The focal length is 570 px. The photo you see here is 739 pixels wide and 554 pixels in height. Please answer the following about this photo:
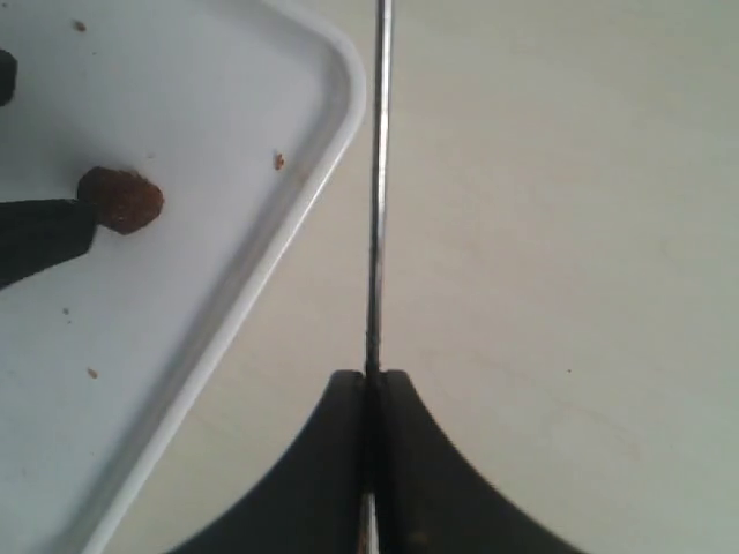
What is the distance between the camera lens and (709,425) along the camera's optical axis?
20.0cm

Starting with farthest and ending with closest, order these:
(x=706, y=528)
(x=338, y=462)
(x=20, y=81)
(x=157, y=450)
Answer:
(x=20, y=81)
(x=157, y=450)
(x=706, y=528)
(x=338, y=462)

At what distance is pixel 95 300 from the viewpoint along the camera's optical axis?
242 millimetres

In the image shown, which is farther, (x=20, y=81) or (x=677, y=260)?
(x=20, y=81)

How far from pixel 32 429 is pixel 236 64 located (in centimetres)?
17.8

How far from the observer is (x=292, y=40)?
0.754 ft

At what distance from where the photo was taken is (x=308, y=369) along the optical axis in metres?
0.226

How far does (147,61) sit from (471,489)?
227 mm

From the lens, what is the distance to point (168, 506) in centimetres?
23.5

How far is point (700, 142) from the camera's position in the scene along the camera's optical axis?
0.204 m

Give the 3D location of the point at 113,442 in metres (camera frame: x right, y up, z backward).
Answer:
(-0.106, -0.078, -0.239)

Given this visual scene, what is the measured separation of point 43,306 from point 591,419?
22.6 cm

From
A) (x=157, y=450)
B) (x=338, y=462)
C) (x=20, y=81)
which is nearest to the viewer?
(x=338, y=462)

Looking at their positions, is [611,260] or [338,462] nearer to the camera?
[338,462]

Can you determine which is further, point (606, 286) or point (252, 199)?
point (252, 199)

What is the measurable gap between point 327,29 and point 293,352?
12.8 centimetres

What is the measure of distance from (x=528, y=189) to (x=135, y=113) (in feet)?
0.537

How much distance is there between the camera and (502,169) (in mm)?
216

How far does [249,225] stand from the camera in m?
0.230

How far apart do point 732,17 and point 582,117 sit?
61 mm

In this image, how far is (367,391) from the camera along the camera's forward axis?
0.104 meters

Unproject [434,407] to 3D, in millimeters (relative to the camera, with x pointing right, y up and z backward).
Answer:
(26, -58, -217)

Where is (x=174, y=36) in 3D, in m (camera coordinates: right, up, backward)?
(-0.080, 0.092, -0.239)
